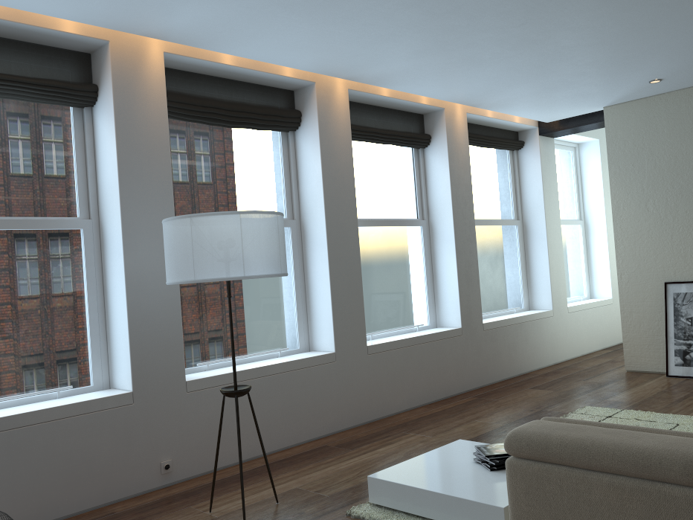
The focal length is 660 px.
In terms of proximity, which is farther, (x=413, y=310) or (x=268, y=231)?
(x=413, y=310)

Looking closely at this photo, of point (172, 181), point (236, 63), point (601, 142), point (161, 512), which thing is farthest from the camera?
point (601, 142)

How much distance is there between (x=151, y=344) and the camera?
4.46 meters

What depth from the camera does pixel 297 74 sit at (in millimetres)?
5529

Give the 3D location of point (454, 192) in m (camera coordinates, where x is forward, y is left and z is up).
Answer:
(6.99, -1.15, 0.72)

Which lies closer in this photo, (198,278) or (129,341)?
(198,278)

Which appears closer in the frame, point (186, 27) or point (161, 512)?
point (161, 512)

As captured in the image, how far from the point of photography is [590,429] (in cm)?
248

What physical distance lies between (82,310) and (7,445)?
101 centimetres

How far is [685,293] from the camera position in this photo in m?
6.89

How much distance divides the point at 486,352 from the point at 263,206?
3.11 metres

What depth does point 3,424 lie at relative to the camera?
379cm

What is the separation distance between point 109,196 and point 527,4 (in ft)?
9.97

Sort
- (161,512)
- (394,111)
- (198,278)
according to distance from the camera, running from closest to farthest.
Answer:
(198,278), (161,512), (394,111)

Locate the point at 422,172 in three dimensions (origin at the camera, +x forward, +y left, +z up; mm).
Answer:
(7162, -829, 955)

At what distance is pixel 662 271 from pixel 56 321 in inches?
235

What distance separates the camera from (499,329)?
743cm

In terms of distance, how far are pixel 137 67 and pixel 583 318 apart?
6.70 metres

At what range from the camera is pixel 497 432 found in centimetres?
521

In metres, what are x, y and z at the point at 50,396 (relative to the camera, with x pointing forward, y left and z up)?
(4.29, 1.92, -0.88)

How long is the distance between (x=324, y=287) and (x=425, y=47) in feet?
7.01

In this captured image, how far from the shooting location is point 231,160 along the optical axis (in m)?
5.46

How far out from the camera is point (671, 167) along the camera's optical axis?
6958 mm
